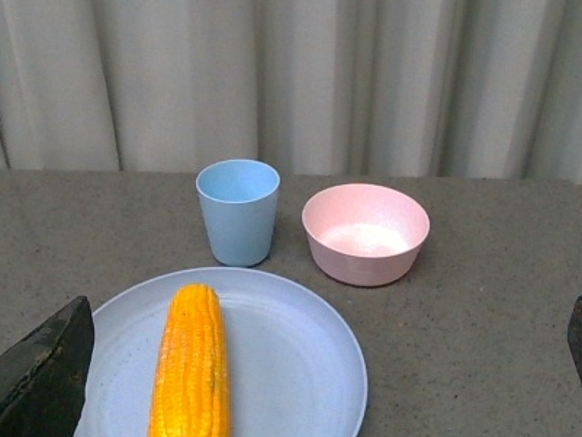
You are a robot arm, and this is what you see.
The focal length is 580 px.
From the lens, pixel (156, 244) is about 583 mm away.
Of the two, pixel (476, 145) and pixel (414, 362), the farther is pixel (476, 145).
Pixel (488, 325) lies at roughly 496 mm from the camera.
Seen from the camera, pixel (282, 337) lies at a depth of 473 mm.
The segment joining pixel (276, 67) and pixel (488, 325) has a length of 358 mm.
The range from the camera to pixel (276, 67) is 656 mm.
A straight line from pixel (52, 222) to pixel (282, 337) would be 299 mm long.
From the viewpoint of this photo, pixel (52, 222) is 612 mm away.
